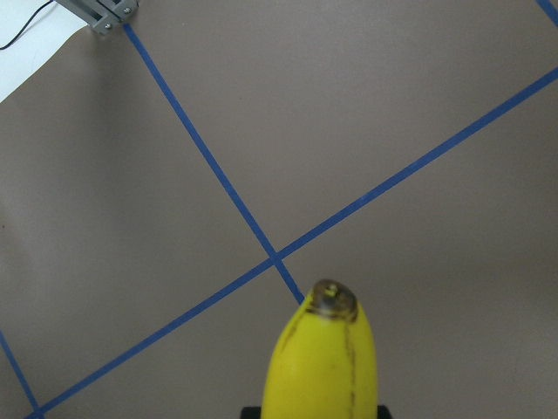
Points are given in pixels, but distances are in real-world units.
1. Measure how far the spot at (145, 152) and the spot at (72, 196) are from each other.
12.2 cm
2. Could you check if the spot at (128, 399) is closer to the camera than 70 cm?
yes
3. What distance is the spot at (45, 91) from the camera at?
55.7 cm
